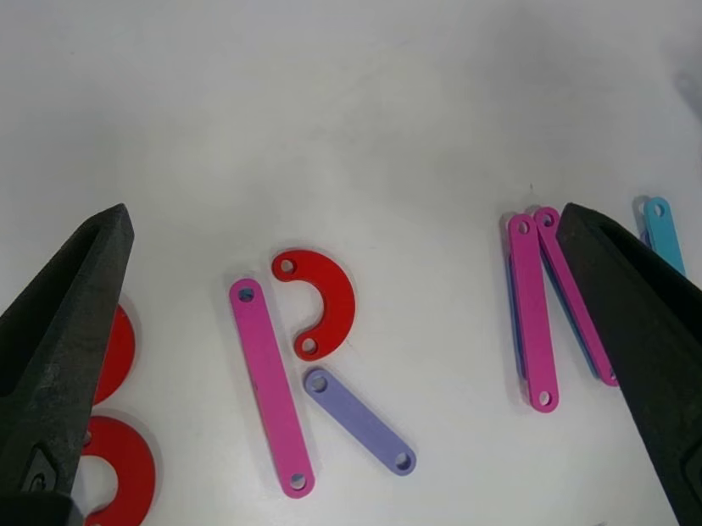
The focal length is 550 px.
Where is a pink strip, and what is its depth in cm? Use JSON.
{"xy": [246, 292], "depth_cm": 33.1}
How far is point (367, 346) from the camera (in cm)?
34.5
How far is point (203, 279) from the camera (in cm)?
33.1
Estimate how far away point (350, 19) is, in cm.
37.5
